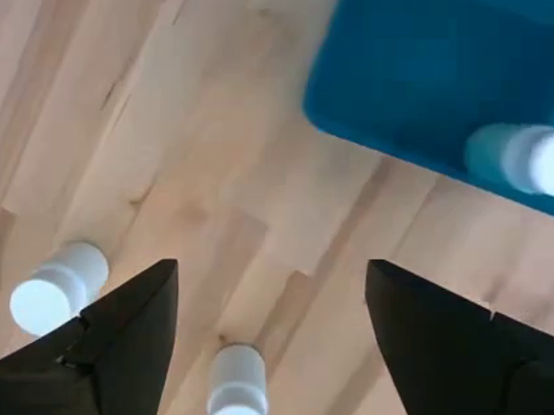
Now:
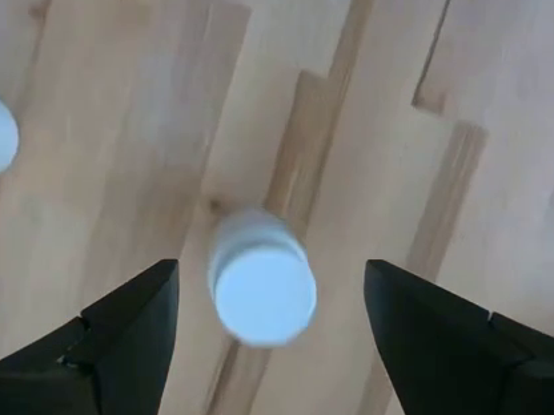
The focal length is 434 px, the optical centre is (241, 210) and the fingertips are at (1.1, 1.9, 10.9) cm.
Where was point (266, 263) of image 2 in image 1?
out of view
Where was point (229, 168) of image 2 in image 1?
[235, 319]
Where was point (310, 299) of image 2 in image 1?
out of view
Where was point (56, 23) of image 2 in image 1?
[146, 212]
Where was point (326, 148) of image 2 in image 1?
[300, 320]
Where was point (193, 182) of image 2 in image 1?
[211, 322]
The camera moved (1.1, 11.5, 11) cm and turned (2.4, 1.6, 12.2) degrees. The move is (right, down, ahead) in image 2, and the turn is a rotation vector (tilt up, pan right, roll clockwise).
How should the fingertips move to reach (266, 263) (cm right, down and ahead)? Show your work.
Match in image 1: out of view, so can't triangulate
Depth ≈ 14.6 cm
Right of the camera = (x - centre x) · depth / focal length = (266 - 241) · 14.6 / 434 = 0.8 cm
Down from the camera = (y - centre y) · depth / focal length = (263 - 210) · 14.6 / 434 = 1.8 cm
From the fingertips = (right, down, depth) - fingertips = (0.8, 1.8, 14.6) - (1.1, 1.9, 10.9) = (-0.3, -0.1, 3.7) cm
Between the fingers? no
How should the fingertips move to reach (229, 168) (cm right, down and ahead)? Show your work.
Match in image 1: (235, 319)
Lens distortion: small
Without the rotation = (235, 319) rotated by (-2.4, -1.6, -12.2) degrees = (248, 338)
Disparity in y = 338 - 168 = 170 px
Pixels from centre = 338 - 210 = 128 px
Depth = (focal length · move down - pixels from centre · move ahead) / disparity = (434 · 11.5 - 128 · 11) / 170 = (4991 - 1408) / 170 = 3583 / 170 = 21.1 cm
Right of the camera = (x - centre x) · depth / focal length = (229 - 241) · 21.1 / 434 = -0.6 cm
Down from the camera = (y - centre y) · depth / focal length = (168 - 210) · 21.1 / 434 = -2.0 cm
From the fingertips = (right, down, depth) - fingertips = (-0.6, -2.0, 21.1) - (1.1, 1.9, 10.9) = (-1.7, -3.9, 10.2) cm
Between the fingers? no
